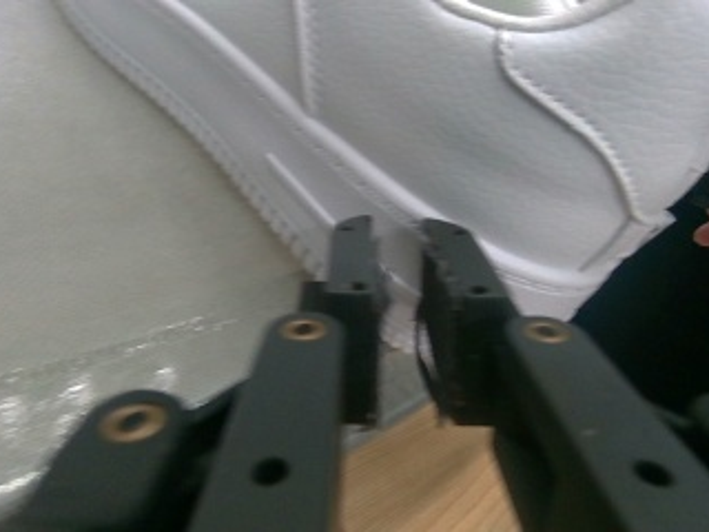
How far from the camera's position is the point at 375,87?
0.376ft

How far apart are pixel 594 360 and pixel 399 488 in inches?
11.46

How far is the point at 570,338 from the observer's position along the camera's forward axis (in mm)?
73

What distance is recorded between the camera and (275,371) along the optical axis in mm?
67

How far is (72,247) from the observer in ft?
0.76

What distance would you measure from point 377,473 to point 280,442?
0.29 m

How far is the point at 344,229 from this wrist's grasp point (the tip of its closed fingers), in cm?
1.9

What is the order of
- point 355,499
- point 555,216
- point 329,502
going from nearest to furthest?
1. point 329,502
2. point 555,216
3. point 355,499

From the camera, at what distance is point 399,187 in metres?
0.13

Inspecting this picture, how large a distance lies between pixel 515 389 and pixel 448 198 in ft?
0.21

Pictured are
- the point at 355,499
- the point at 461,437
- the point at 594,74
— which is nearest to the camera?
the point at 594,74

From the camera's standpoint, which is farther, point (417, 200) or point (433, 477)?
point (433, 477)

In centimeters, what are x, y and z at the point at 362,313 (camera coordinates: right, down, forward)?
(0.1, 0.8, 8.5)

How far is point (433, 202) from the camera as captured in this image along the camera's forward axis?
126 millimetres

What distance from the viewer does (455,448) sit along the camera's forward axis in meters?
0.37

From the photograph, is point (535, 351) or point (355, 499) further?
point (355, 499)

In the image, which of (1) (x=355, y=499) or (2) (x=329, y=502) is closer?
(2) (x=329, y=502)

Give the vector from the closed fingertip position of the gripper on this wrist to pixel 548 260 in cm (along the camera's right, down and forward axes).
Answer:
(3.9, -0.3, 1.6)

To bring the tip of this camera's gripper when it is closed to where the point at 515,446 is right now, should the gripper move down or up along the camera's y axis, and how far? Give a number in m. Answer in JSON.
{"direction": "down", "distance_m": 0.027}

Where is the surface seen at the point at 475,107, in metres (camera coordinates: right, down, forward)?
(0.026, -0.035, 0.104)

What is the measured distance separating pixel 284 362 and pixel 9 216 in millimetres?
203

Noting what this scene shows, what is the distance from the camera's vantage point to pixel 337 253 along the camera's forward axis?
9.8cm

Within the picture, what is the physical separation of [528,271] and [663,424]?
0.07m

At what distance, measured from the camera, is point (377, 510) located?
308mm

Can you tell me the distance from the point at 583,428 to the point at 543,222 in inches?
2.87

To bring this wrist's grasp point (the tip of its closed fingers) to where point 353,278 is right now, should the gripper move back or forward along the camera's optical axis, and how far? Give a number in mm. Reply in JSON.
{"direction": "back", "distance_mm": 22}

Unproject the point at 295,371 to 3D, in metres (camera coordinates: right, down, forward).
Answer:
(-0.008, 0.015, 0.067)
